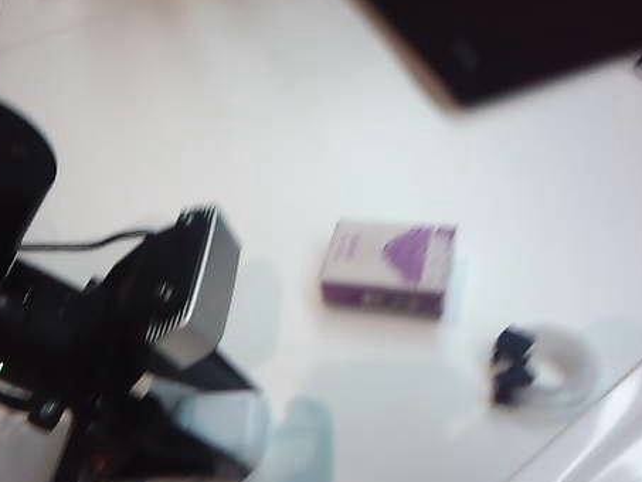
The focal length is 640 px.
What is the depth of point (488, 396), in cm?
35.2
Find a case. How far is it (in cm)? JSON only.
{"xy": [231, 430], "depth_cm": 35.2}
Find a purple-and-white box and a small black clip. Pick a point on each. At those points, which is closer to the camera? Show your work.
Purple-and-white box: at (389, 265), depth ≈ 39.0 cm
Small black clip: at (512, 357), depth ≈ 34.5 cm
Compare the depths: 34.5 < 39.0
Closer: small black clip
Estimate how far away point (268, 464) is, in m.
0.35
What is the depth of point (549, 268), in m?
0.40
